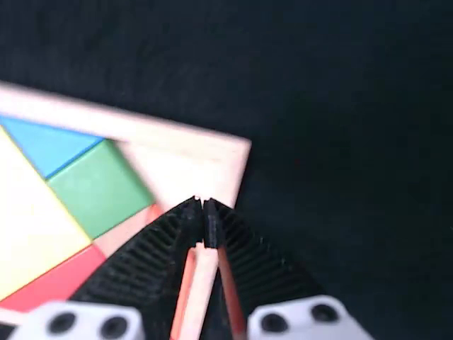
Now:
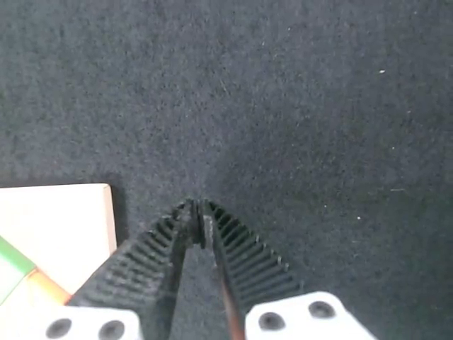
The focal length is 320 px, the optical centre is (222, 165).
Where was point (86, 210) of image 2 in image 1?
[210, 159]
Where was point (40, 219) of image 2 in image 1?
[163, 157]
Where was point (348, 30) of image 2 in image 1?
out of view
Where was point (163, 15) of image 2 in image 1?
out of view
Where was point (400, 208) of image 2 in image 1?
out of view
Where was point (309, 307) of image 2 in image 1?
on the gripper
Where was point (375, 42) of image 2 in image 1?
out of view
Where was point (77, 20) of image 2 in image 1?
out of view
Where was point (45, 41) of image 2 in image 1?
out of view
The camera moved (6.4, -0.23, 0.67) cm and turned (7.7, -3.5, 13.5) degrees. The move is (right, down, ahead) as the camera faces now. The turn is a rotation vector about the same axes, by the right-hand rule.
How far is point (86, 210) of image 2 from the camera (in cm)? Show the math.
Match in image 1: (210, 159)
Lens distortion: small
Corrected for the turn = (210, 159) rotated by (-7.7, 3.5, -13.5) degrees = (233, 202)
Shift in x = 233 − 86 = 147 px
Pixels from centre = 233 − 222 = 11 px
Depth = (focal length × move right − pixels from centre × move ahead) ÷ shift = (320 × 6.4 − 11 × 0.67) ÷ 147 = (2048 − 7.37) ÷ 147 = 2040.63 ÷ 147 = 13.9 cm
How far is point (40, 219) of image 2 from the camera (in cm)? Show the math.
Match in image 1: (163, 157)
Lens distortion: small
Corrected for the turn = (163, 157) rotated by (-7.7, 3.5, -13.5) degrees = (187, 211)
Shift in x = 187 − 40 = 147 px
Pixels from centre = 187 − 222 = -35 px
Depth = (focal length × move right − pixels from centre × move ahead) ÷ shift = (320 × 6.4 − (-35) × 0.67) ÷ 147 = (2048 − (-23.45)) ÷ 147 = 2071.45 ÷ 147 = 14.1 cm
